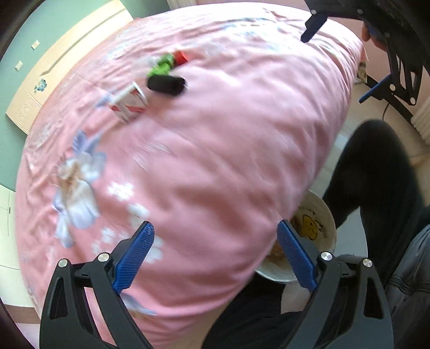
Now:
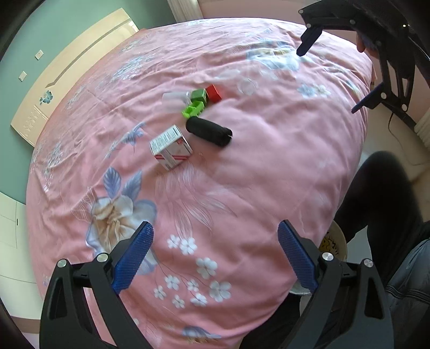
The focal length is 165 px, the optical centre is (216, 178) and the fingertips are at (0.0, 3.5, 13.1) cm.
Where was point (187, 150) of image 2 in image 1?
[141, 102]
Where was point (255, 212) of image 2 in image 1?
[195, 150]
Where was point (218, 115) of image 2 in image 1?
[180, 73]
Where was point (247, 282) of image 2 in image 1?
[182, 240]
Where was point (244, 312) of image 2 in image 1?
[181, 284]
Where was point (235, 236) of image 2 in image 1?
[169, 178]
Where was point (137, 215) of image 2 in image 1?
[91, 168]
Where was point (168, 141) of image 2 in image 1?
[124, 94]
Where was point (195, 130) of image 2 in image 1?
[153, 85]
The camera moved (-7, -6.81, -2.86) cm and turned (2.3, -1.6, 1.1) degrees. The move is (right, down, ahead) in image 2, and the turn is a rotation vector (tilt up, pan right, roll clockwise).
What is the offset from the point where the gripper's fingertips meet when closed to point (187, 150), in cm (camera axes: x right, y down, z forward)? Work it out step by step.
In image 1: (141, 102)
Lens distortion: too large to triangulate
Depth by eye ~ 26.9 cm
Right of the camera ~ -4.9 cm
Down from the camera ~ -4.6 cm
From the fingertips = (right, down, depth) - fingertips = (-4.9, -4.6, 26.9) - (0.0, 3.5, 13.1) = (-4.9, -8.1, 13.8) cm
Between the fingers? no
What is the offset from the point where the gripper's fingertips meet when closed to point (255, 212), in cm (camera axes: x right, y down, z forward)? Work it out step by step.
In image 1: (195, 150)
Lens distortion: small
Without the rotation = (195, 150) rotated by (-2.3, 1.6, -1.1) degrees = (199, 157)
Shift in x = 199 - 255 = -56 px
Pixels from centre = 199 - 216 = -17 px
Depth = (focal length * move right - pixels from centre * move ahead) / shift = (165 * (-7) - (-17) * (-2.86)) / (-56) = (-1155 - 48.62) / (-56) = -1203.62 / (-56) = 21.5 cm
Right of the camera ~ 5.2 cm
Down from the camera ~ 4.6 cm
From the fingertips = (right, down, depth) - fingertips = (5.2, 4.6, 21.5) - (0.0, 3.5, 13.1) = (5.2, 1.1, 8.4) cm
Between the fingers? no
